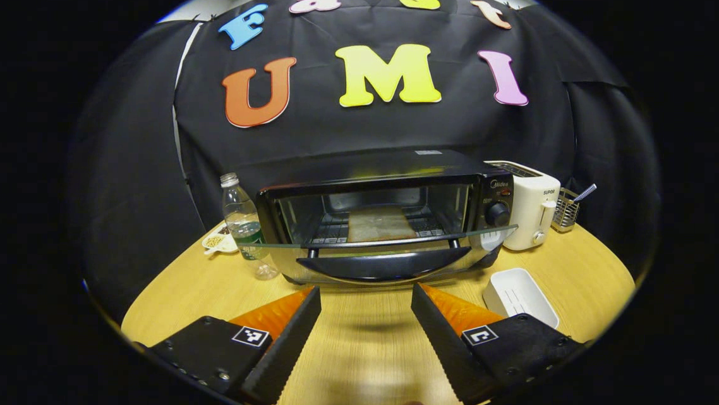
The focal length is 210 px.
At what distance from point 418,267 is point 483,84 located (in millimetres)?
754

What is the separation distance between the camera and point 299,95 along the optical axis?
573mm

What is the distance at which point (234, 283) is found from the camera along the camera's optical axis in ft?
1.032

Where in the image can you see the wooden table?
[175,293]

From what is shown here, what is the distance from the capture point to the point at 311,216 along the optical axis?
1.237ft

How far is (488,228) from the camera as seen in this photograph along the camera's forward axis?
0.230m

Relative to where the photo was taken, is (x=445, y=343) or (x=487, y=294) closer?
(x=445, y=343)

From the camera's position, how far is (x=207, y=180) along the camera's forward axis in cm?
68.3

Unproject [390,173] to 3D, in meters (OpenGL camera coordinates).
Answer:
(0.034, 0.037, -0.223)

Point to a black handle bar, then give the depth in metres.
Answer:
(383,266), 0.147 metres

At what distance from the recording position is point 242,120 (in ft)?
1.965

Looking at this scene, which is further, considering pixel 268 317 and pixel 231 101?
pixel 231 101

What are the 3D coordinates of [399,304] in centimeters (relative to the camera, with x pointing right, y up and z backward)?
(5.7, -16.8, -25.6)

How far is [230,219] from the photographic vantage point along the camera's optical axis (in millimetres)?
282

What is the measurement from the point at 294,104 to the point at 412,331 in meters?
0.739

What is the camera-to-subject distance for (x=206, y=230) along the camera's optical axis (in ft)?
2.343

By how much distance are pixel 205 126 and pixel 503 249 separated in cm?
106.2

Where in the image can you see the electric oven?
[378,217]

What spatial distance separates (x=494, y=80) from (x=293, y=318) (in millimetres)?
873

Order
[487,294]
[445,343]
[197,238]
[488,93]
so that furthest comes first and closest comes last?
[197,238] → [488,93] → [487,294] → [445,343]
